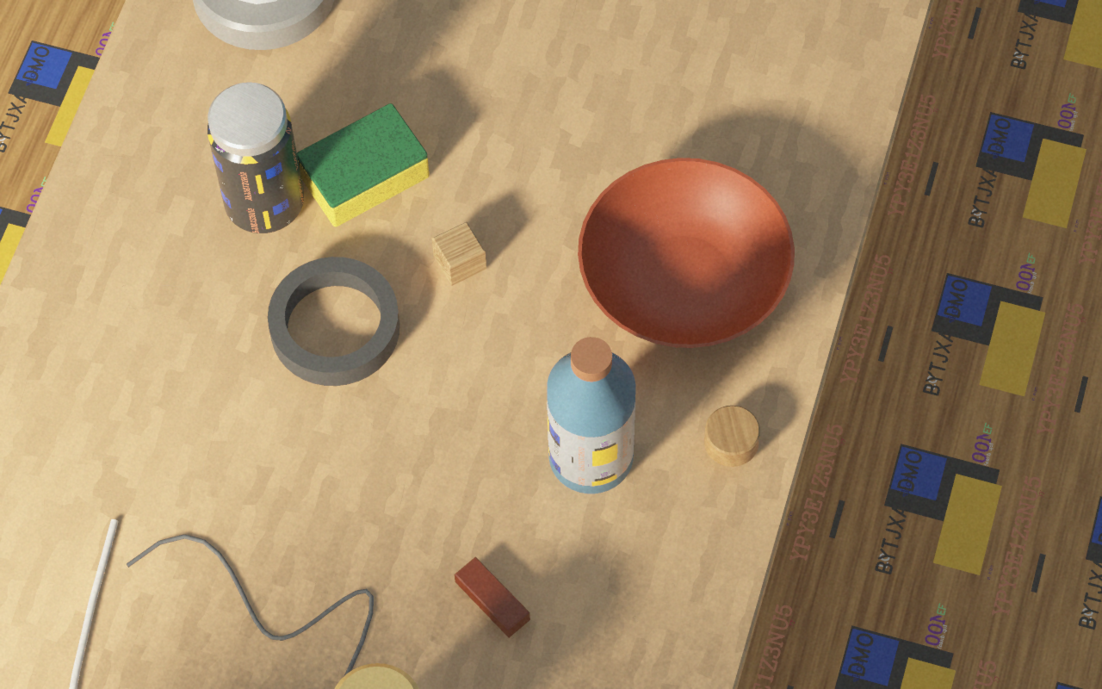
the cube @ (459, 253) depth value: 2.26 m.
the jar @ (255, 158) depth: 2.20 m.
measured depth of the sponge @ (363, 164): 2.29 m.
pixel (710, 306) distance to camera: 2.26 m.
real distance the sponge @ (363, 164) to the cube @ (459, 253): 0.11 m.
3D dist pixel (488, 305) to the jar @ (255, 158): 0.22 m.
distant one of pixel (1087, 65), pixel (676, 224): Pixel (1087, 65).
spatial distance pixel (710, 306) to pixel (676, 224): 0.08 m.
